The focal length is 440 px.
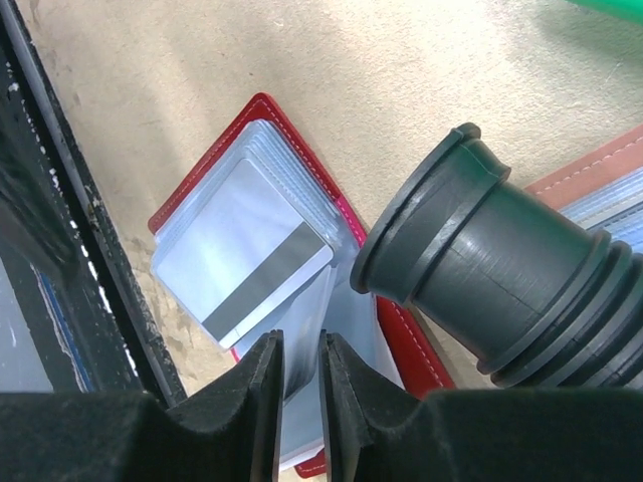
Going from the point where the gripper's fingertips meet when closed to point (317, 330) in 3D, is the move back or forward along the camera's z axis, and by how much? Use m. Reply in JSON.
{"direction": "forward", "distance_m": 0.024}

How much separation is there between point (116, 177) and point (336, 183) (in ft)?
0.508

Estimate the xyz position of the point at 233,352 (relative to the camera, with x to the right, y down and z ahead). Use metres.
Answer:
(-0.046, 0.058, 0.223)

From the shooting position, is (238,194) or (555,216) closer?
(555,216)

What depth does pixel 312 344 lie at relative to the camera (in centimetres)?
16.4

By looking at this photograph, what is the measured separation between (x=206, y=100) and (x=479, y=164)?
0.156 meters

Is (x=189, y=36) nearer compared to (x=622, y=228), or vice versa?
(x=622, y=228)

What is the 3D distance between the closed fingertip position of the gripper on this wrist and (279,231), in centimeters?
5.6

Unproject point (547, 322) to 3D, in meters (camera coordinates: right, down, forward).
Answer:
(0.047, 0.017, 0.091)

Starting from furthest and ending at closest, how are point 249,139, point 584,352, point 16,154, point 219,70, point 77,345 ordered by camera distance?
point 77,345 > point 219,70 > point 249,139 > point 16,154 > point 584,352

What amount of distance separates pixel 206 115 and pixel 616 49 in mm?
169

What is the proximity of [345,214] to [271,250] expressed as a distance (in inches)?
1.37

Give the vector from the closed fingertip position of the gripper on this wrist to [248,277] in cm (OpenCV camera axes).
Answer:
(-2.6, -2.1, 5.1)

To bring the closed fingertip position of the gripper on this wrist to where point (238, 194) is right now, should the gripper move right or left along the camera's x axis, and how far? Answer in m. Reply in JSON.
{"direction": "left", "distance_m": 0.029}

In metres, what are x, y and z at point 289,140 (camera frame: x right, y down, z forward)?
(-0.014, -0.044, 0.190)

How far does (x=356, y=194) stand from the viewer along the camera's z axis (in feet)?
0.599

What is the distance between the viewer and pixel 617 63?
132mm

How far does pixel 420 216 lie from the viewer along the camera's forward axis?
0.099 meters

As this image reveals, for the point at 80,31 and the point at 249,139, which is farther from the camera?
the point at 80,31

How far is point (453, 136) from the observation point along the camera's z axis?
0.102 m

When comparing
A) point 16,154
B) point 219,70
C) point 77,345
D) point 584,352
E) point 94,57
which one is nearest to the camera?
point 584,352

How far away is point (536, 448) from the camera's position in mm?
31

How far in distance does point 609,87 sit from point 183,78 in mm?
185

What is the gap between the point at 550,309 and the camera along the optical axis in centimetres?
9.1

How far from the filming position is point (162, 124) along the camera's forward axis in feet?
0.771

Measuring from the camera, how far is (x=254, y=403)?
0.269 feet
